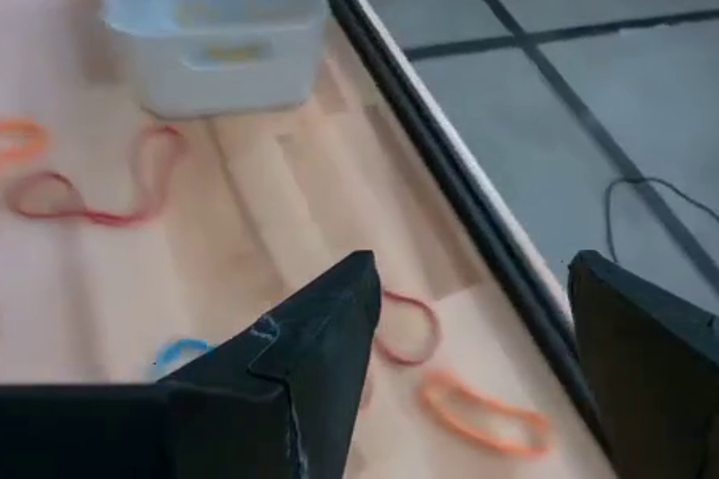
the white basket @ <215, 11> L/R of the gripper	left
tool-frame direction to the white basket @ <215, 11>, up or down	up
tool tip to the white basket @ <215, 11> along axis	14.7 inches
